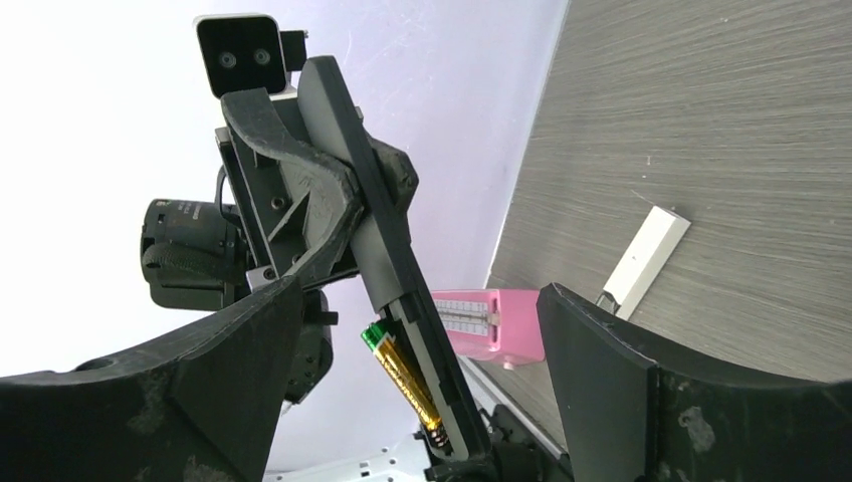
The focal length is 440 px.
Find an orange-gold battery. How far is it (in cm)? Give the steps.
Location: (377, 336)
Edge pixels: (370, 327), (439, 426)
Size in the image = √((439 - 370)² + (426 - 327)²) = 121 px
Actual size ≈ 4.1 cm
Depth = focal length × actual size / size in the image = 440 × 4.1 / 121 = 14.9 cm
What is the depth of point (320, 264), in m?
0.182
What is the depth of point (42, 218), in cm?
55.5
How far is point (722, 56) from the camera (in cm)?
41.1
